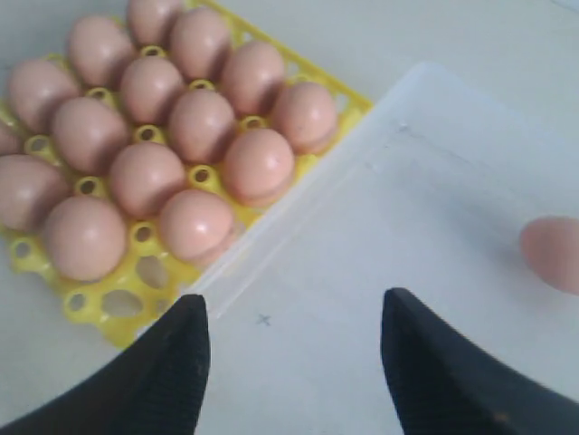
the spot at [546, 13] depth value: 409 mm.
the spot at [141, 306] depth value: 276 mm.
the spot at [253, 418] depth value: 260 mm.
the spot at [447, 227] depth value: 312 mm.
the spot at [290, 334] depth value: 280 mm.
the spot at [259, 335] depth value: 279 mm.
